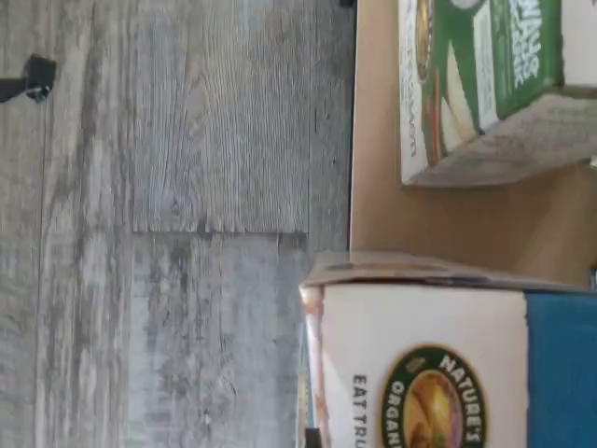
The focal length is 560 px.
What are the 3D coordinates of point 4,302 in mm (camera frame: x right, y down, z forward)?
(-226, 51, 424)

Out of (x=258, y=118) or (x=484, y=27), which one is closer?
(x=484, y=27)

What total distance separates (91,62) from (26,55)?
0.169 ft

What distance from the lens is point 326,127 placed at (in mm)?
422

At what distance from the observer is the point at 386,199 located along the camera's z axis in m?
0.34

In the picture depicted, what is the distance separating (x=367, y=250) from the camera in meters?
0.34

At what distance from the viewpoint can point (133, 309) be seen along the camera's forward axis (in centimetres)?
42.0

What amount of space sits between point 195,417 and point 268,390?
57 millimetres

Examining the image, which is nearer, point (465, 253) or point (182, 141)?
point (465, 253)

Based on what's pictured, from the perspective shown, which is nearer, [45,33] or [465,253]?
[465,253]

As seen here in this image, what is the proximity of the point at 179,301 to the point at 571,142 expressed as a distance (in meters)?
0.30

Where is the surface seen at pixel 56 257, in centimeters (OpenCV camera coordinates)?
(-18.7, 1.7, 42.4)

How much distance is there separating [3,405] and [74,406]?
5.4 cm

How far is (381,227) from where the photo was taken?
13.32 inches

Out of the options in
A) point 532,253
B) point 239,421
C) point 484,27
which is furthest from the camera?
point 239,421

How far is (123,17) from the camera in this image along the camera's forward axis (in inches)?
16.94

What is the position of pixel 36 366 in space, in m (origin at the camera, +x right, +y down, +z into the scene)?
(-0.200, 0.098, 0.421)

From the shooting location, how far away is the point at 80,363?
42.0cm

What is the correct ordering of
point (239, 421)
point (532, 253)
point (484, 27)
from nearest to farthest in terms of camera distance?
point (484, 27) < point (532, 253) < point (239, 421)

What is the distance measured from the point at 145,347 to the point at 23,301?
0.10 m

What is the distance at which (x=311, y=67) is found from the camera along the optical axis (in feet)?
1.39

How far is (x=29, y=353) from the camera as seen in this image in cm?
42.2

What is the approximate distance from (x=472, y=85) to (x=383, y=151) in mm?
151
